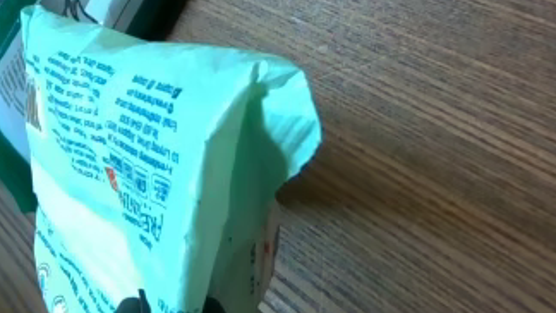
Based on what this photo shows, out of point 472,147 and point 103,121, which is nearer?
point 103,121

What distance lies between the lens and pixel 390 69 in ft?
0.544

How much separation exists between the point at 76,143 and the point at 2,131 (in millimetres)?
158

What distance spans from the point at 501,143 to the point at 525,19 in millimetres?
31

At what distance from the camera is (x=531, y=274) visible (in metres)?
0.151

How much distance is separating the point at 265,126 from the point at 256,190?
0.014 m

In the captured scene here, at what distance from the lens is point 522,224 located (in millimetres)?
152

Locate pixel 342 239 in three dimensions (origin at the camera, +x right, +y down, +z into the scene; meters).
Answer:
(0.018, 0.025, 0.175)

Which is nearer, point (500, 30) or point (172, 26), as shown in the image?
point (500, 30)

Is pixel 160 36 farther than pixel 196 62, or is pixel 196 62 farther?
pixel 160 36

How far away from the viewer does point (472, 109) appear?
6.14 inches

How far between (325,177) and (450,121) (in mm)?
39

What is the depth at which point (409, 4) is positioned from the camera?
163mm

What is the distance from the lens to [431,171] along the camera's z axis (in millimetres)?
162

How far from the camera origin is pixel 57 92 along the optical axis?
0.366ft

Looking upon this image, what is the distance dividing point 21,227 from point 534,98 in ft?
0.722

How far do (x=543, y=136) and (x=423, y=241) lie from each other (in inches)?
1.58

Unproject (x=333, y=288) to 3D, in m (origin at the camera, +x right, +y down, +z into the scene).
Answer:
(0.016, 0.039, 0.177)

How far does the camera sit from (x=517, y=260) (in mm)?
153

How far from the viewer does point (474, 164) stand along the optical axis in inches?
6.16

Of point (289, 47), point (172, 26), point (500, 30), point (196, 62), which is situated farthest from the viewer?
point (172, 26)

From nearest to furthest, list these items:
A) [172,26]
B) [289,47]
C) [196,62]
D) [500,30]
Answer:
[196,62] → [500,30] → [289,47] → [172,26]

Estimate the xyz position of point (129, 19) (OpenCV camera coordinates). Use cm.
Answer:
(-5.4, -5.0, 19.5)
